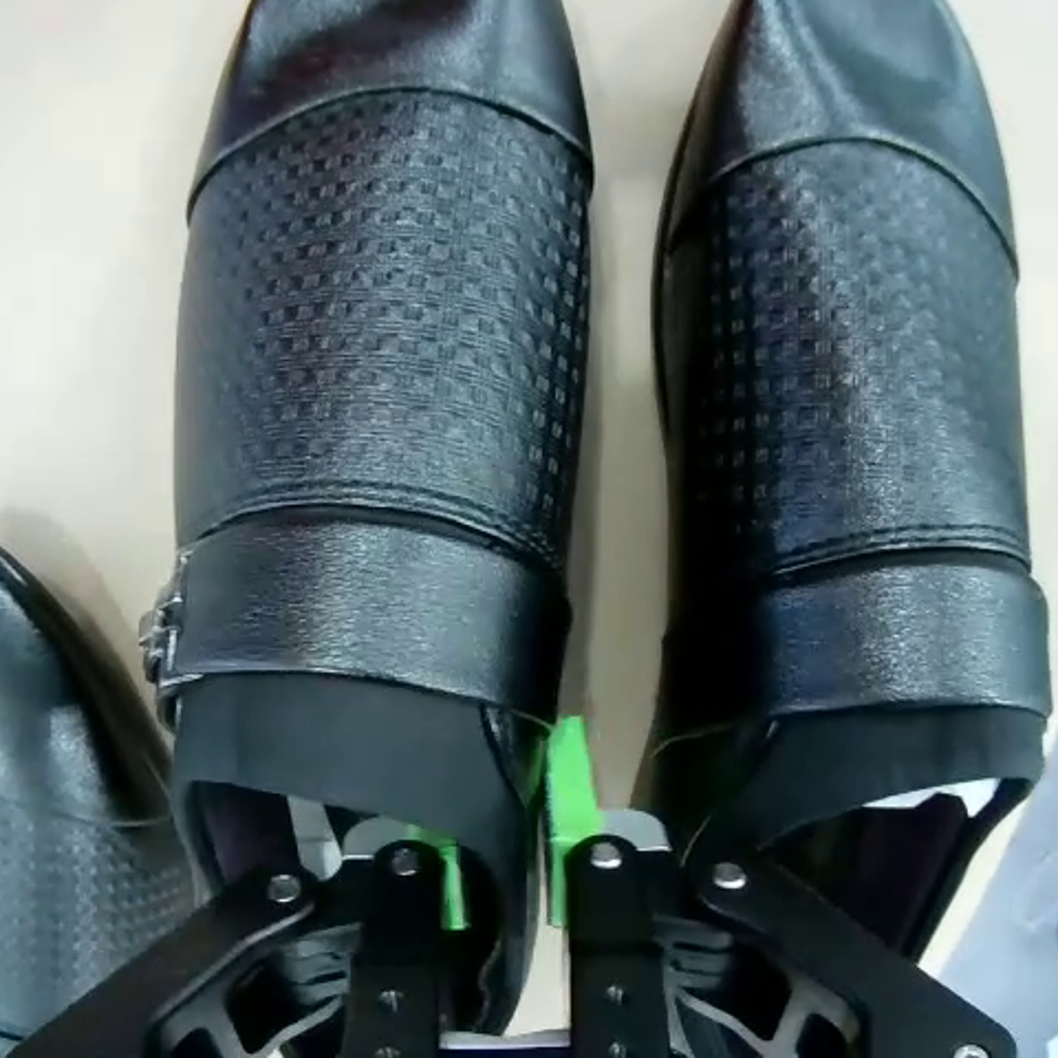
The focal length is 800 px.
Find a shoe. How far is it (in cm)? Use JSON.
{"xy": [362, 618], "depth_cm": 10.7}
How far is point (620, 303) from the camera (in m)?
0.18
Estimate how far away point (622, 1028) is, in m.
0.07
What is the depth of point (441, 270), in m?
0.12
